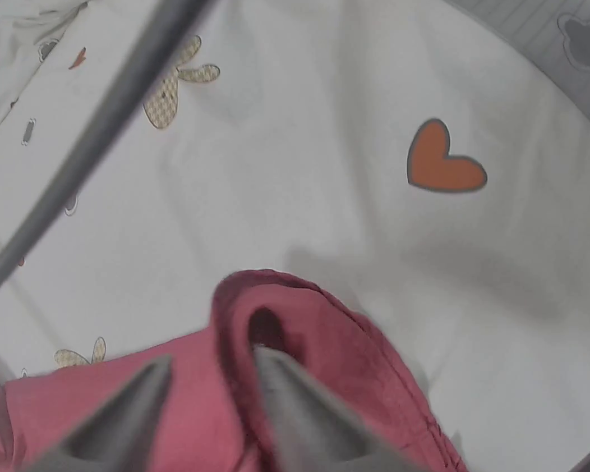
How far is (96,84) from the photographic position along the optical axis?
24.0cm

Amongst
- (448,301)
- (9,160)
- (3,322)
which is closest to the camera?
(448,301)

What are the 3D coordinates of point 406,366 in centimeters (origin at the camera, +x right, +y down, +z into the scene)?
(5.7, 6.4, 14.0)

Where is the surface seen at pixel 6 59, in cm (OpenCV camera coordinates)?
(-47.2, -30.2, 27.6)

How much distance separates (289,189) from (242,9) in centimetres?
15.5

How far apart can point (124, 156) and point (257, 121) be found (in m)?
0.127

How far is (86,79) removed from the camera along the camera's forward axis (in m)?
0.248

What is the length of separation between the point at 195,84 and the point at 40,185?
249 mm

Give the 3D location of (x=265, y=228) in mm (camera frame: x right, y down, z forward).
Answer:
(-17, -4, 171)

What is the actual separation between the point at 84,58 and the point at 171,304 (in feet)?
1.078

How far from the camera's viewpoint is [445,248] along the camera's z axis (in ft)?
0.460

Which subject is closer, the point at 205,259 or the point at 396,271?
the point at 396,271

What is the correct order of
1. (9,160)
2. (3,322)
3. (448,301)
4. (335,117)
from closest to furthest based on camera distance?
(448,301), (335,117), (3,322), (9,160)

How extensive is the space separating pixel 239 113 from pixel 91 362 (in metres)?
0.246

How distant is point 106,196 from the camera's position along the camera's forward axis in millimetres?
217

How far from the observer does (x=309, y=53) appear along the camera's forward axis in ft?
0.555

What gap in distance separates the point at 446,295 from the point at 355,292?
0.146ft

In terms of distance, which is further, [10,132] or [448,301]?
[10,132]

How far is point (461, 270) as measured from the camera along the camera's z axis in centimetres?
13.7

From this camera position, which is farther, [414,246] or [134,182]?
[134,182]

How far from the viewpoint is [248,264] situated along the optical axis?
17.3 centimetres

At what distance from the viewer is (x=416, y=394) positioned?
0.133 m

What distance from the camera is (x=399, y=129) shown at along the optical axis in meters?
0.152
